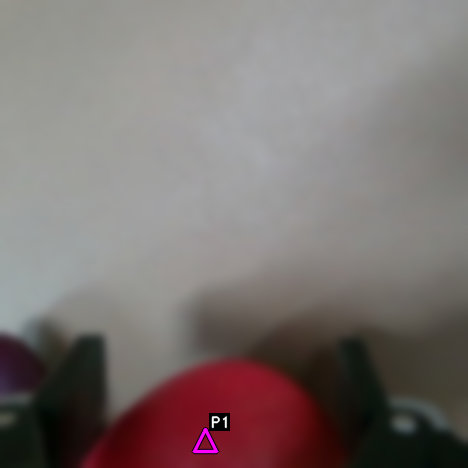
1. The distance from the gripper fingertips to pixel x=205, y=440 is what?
3.4 centimetres
